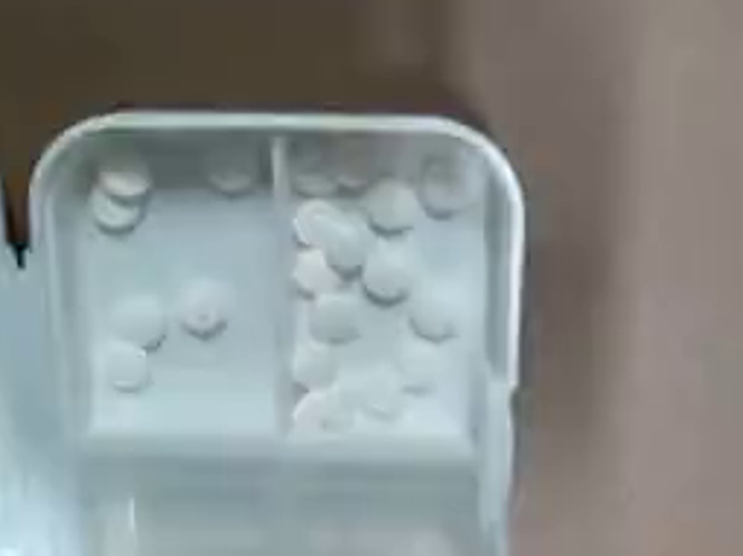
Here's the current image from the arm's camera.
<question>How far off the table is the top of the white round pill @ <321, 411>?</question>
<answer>Roughly 17 mm.</answer>
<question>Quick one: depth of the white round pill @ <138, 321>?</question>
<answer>Roughly 179 mm.</answer>
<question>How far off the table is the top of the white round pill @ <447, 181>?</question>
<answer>Roughly 20 mm.</answer>
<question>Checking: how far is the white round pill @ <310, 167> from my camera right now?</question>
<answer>Roughly 169 mm.</answer>
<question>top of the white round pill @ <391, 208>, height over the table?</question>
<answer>Roughly 16 mm.</answer>
